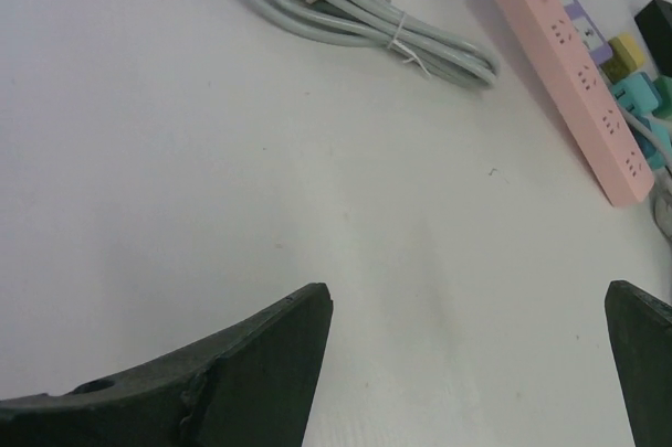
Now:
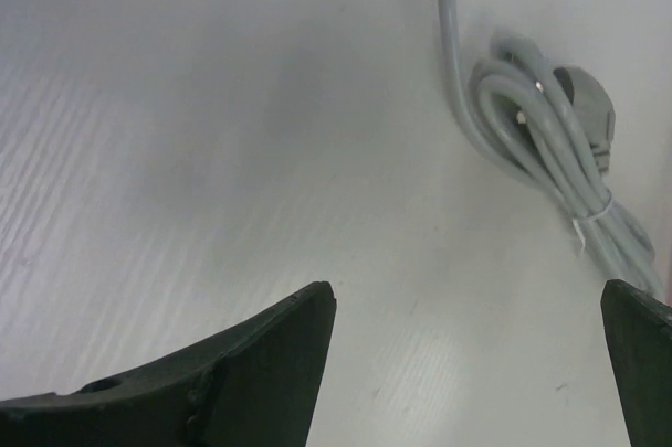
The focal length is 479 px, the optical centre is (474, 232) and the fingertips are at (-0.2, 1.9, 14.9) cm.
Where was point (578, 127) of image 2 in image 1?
out of view
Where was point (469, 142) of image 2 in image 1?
[293, 35]
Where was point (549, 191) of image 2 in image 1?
[367, 34]
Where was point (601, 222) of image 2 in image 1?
[409, 27]
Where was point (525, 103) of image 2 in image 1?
out of view
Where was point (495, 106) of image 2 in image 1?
out of view
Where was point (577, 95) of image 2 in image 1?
out of view
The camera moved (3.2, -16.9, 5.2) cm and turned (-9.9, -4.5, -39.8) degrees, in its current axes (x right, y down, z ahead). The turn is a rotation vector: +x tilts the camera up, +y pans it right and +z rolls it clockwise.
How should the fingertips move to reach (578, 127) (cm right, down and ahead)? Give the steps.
Same point in image 1: out of view, so can't triangulate
Estimated depth ~ 21.0 cm
Right of the camera = (x - centre x) * depth / focal length = (578 - 474) * 21.0 / 479 = 4.6 cm
Down from the camera = (y - centre y) * depth / focal length = (127 - 232) * 21.0 / 479 = -4.6 cm
From the fingertips = (right, down, depth) - fingertips = (4.6, -4.6, 21.0) - (-0.2, 1.9, 14.9) = (4.8, -6.5, 6.1) cm
Between the fingers? no
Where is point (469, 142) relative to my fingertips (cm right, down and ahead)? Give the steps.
Same point in image 1: (293, 35)
Lens distortion: small
With the camera's turn undone = (293, 35) rotated by (9.9, 4.5, 39.8) degrees = (526, -128)
Shift in y = -128 - 142 = -270 px
Pixels from centre = -128 - 232 = -360 px
Depth = (focal length * move down - pixels from centre * move ahead) / shift = (479 * (-16.9) - (-360) * 5.2) / (-270) = (-8095.1 - (-1872)) / (-270) = -6223.1 / (-270) = 23.0 cm
Right of the camera = (x - centre x) * depth / focal length = (469 - 474) * 23.0 / 479 = -0.2 cm
Down from the camera = (y - centre y) * depth / focal length = (142 - 232) * 23.0 / 479 = -4.3 cm
From the fingertips = (right, down, depth) - fingertips = (-0.2, -4.3, 23.0) - (-0.2, 1.9, 14.9) = (0.0, -6.2, 8.1) cm
Between the fingers? no
